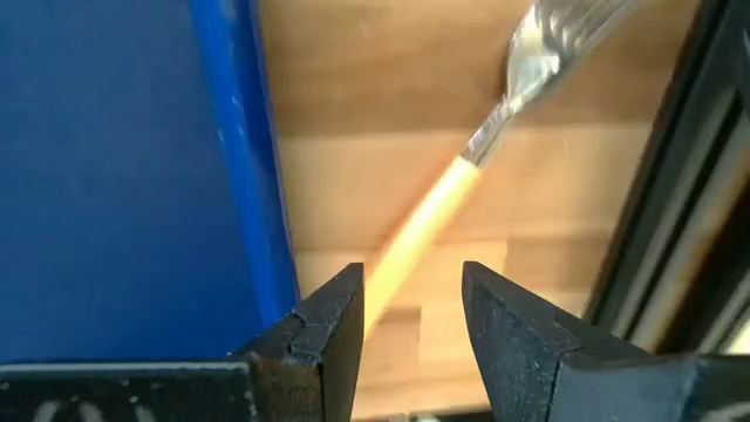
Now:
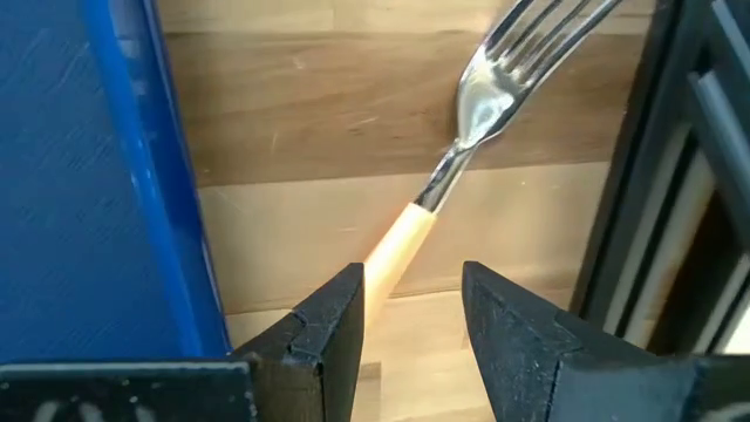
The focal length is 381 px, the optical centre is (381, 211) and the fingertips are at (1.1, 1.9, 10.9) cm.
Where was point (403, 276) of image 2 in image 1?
[449, 227]
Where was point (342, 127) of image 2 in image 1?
[399, 85]
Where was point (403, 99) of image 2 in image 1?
[455, 58]
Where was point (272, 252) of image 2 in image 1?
[335, 201]
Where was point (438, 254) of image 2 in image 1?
[482, 208]
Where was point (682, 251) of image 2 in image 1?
[720, 217]
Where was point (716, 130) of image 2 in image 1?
out of view
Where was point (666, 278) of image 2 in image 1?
[701, 242]
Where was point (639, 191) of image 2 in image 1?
[679, 155]
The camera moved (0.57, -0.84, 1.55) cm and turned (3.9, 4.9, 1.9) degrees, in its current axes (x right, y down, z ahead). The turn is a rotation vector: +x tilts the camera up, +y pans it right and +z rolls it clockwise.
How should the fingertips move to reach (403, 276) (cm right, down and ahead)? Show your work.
Match in image 1: (449, 227)
Lens distortion: small
Without the rotation = (449, 227) rotated by (-3.9, -4.9, -1.9) degrees = (417, 251)
Parallax in y = 251 − 276 = -25 px
Pixels from centre = 251 − 211 = 40 px
Depth = (focal length × move down − pixels from centre × move ahead) ÷ parallax = (381 × (-0.84) − 40 × 1.55) ÷ (-25) = (-320.04 − 62) ÷ (-25) = -382.04 ÷ (-25) = 15.3 cm
Right of the camera = (x − centre x) × depth ÷ focal length = (403 − 381) × 15.3 ÷ 381 = 0.9 cm
Down from the camera = (y − centre y) × depth ÷ focal length = (276 − 211) × 15.3 ÷ 381 = 2.6 cm
From the fingertips = (right, down, depth) − fingertips = (0.9, 2.6, 15.3) − (1.1, 1.9, 10.9) = (-0.2, 0.7, 4.4) cm
Between the fingers? no
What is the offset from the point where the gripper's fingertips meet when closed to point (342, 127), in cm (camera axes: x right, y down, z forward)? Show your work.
Match in image 1: (399, 85)
Lens distortion: small
Without the rotation = (399, 85) rotated by (-3.9, -4.9, -1.9) degrees = (363, 113)
Parallax in x = 363 − 342 = 21 px
Pixels from centre = 363 − 381 = -18 px
Depth = (focal length × move right − pixels from centre × move ahead) ÷ parallax = (381 × 0.57 − (-18) × 1.55) ÷ 21 = (217.17 − (-27.9)) ÷ 21 = 245.07 ÷ 21 = 11.7 cm
Right of the camera = (x − centre x) × depth ÷ focal length = (342 − 381) × 11.7 ÷ 381 = -1.2 cm
Down from the camera = (y − centre y) × depth ÷ focal length = (127 − 211) × 11.7 ÷ 381 = -2.6 cm
From the fingertips = (right, down, depth) − fingertips = (-1.2, -2.6, 11.7) − (1.1, 1.9, 10.9) = (-2.3, -4.5, 0.8) cm
Between the fingers? no
